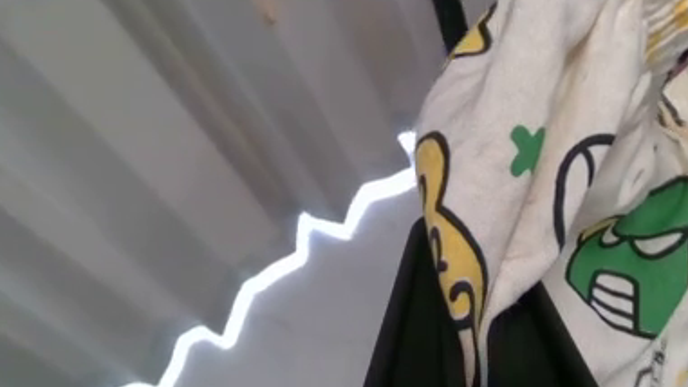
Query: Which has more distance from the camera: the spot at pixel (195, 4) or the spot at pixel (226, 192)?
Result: The spot at pixel (226, 192)
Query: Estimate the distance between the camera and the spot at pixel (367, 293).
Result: About 4.5 feet
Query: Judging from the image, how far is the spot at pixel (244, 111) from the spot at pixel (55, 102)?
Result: About 1.2 feet
